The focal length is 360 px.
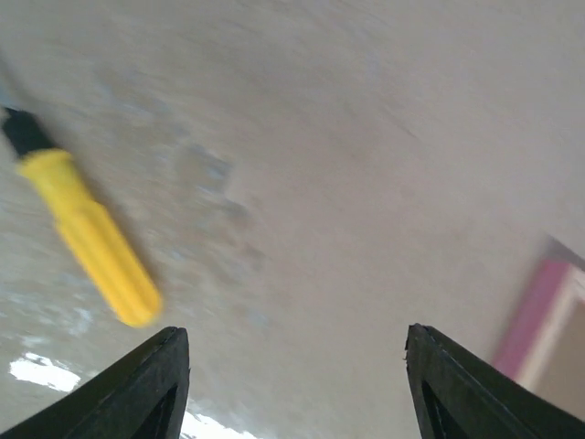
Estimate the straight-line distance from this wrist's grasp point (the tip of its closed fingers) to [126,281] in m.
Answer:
0.091

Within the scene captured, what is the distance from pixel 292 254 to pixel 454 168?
0.111m

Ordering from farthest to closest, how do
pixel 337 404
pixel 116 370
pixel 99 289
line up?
1. pixel 337 404
2. pixel 99 289
3. pixel 116 370

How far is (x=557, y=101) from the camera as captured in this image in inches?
9.09

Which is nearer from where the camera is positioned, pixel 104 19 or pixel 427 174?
pixel 104 19

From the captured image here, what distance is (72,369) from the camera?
162 mm

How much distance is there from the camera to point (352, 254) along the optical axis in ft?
0.650

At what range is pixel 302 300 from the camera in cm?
19.2

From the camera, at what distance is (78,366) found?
163 mm

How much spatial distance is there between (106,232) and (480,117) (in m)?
0.213

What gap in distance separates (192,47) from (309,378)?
180 mm

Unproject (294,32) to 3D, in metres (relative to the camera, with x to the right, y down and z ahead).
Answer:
(0.000, -0.094, 0.178)

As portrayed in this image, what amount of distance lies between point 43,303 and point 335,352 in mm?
146

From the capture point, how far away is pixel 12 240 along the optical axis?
0.495 feet

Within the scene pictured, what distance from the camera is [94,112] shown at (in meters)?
0.155

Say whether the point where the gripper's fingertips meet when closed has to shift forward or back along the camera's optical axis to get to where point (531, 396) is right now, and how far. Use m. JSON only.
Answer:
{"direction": "back", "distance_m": 0.038}

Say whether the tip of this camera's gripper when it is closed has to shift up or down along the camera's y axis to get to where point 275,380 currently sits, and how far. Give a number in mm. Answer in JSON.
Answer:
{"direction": "down", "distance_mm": 53}

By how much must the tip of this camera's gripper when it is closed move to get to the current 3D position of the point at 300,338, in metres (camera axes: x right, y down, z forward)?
(0.002, 0.030, 0.099)

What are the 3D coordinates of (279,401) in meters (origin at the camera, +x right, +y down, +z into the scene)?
(-0.008, 0.099, 0.194)

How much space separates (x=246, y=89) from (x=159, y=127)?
0.045 metres

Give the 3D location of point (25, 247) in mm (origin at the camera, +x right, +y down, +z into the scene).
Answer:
(-116, 12, 153)

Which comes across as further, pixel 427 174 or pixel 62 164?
pixel 427 174

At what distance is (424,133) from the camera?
204 mm

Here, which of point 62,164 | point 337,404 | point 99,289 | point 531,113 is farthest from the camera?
point 531,113

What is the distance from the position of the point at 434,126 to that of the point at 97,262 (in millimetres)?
187

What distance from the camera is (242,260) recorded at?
181 millimetres
